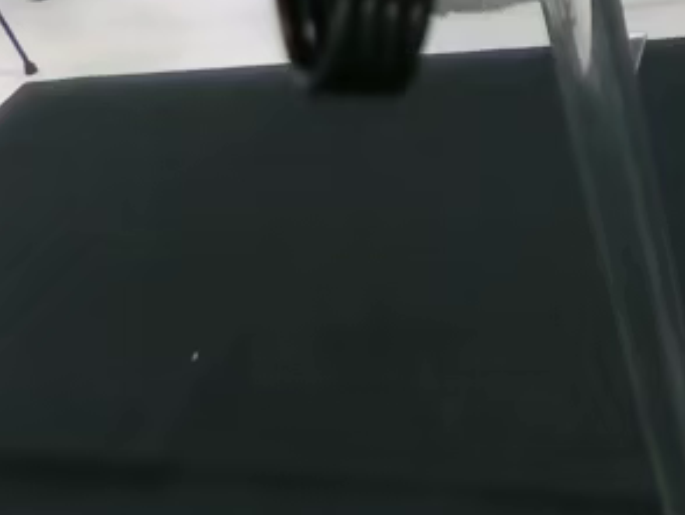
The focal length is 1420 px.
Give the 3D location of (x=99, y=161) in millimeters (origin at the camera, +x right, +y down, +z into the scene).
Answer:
(-122, -48, 711)

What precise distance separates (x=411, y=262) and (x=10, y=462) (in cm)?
17.7

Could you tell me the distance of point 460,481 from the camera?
44.9 centimetres

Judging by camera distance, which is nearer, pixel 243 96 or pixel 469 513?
pixel 469 513

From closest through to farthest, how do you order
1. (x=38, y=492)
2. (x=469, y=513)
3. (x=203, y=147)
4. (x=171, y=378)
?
(x=469, y=513), (x=38, y=492), (x=171, y=378), (x=203, y=147)

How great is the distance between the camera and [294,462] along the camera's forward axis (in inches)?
18.59

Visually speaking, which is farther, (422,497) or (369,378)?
(369,378)

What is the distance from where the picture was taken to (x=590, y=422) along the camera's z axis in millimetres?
464

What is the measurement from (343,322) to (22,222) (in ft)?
0.66

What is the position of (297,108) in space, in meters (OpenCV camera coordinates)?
(-0.023, -0.075, 0.718)

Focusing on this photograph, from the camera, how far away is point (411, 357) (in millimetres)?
513

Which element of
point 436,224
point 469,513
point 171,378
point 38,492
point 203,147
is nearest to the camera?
point 469,513

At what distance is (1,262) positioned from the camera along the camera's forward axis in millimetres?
636

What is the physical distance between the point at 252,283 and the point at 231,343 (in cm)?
4.3

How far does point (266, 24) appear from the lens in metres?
2.92

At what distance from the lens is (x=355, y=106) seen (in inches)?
27.81

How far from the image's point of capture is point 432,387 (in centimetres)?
49.5

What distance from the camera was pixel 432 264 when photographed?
56.6 centimetres

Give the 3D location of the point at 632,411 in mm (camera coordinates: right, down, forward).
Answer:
(93, 50, 465)

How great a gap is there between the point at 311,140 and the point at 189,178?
0.200 ft

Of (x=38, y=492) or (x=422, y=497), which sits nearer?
(x=422, y=497)

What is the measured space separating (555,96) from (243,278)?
186 millimetres

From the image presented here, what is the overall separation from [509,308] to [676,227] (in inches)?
3.06
